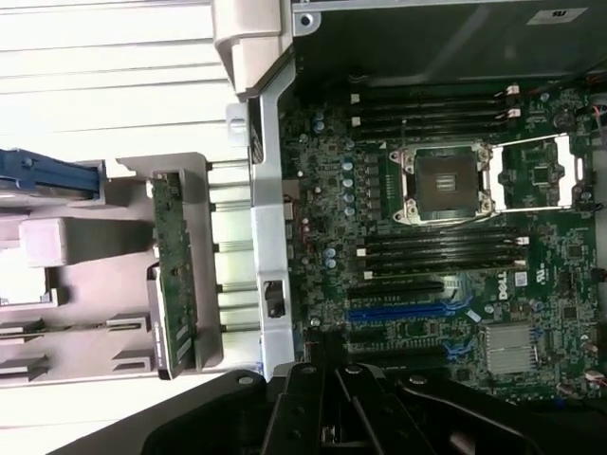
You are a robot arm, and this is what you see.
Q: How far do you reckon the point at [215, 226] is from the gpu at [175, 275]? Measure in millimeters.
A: 74
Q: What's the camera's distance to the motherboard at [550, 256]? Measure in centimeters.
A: 35.0
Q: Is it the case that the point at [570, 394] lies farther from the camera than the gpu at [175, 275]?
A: Yes.
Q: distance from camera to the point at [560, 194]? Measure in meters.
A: 0.305
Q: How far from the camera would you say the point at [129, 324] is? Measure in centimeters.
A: 33.6
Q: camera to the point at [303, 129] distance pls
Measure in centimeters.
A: 34.3
